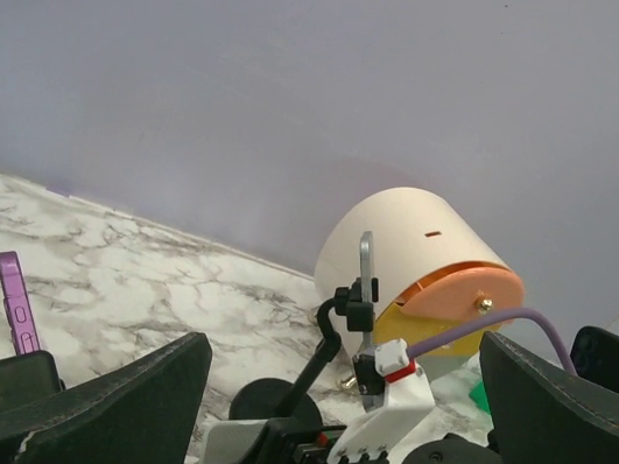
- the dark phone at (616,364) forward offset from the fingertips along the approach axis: 104 mm
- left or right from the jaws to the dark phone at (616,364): right
